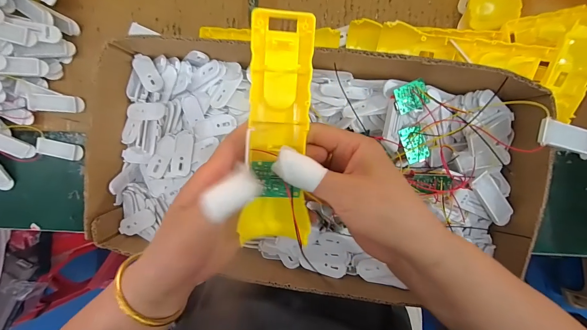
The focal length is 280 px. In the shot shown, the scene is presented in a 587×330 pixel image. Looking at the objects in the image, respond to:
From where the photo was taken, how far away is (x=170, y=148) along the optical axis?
0.31m

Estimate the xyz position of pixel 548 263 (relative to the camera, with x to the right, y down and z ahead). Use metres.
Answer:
(0.899, 0.347, 1.000)

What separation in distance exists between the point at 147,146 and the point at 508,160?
37.8cm

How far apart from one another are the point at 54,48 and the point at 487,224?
534 mm

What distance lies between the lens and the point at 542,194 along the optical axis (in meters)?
0.25

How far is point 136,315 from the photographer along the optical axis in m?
0.21

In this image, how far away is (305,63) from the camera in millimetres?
199

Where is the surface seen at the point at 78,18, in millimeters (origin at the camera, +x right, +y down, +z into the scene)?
(-273, -186, 358)

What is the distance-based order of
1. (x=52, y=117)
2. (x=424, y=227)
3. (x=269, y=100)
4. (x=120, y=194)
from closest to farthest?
(x=424, y=227)
(x=269, y=100)
(x=120, y=194)
(x=52, y=117)

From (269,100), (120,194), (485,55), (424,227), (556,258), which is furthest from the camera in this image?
(556,258)

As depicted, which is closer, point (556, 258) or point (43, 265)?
point (43, 265)

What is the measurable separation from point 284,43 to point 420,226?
0.15m

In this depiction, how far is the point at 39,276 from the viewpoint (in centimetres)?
65.5

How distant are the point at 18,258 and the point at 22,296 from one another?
0.284ft

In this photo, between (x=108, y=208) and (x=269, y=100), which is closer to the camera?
(x=269, y=100)

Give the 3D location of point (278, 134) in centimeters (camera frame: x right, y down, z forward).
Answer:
(-1.1, -2.3, 21.1)

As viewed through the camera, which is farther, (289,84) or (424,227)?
(289,84)

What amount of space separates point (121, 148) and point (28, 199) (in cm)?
19.0

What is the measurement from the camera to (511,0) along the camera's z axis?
0.31 metres

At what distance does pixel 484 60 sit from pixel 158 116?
1.135ft

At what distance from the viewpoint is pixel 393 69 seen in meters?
0.28

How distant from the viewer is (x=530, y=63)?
0.27m

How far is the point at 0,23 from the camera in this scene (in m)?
0.31
